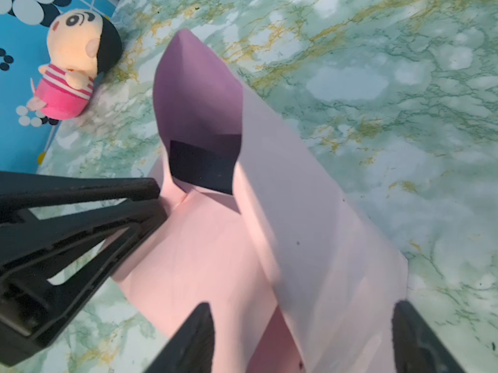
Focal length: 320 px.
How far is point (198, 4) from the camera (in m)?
0.509
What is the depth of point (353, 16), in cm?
34.4
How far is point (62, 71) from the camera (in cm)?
51.0
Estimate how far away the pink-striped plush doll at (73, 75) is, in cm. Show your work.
True size: about 17.5 cm
Edge pixels: (58, 119), (96, 13)
Size in pixels = sqrt((96 - 58)^2 + (119 - 13)^2) = 113 px
Depth = focal length * true size / size in pixels = 320 * 17.5 / 113 = 49.6 cm
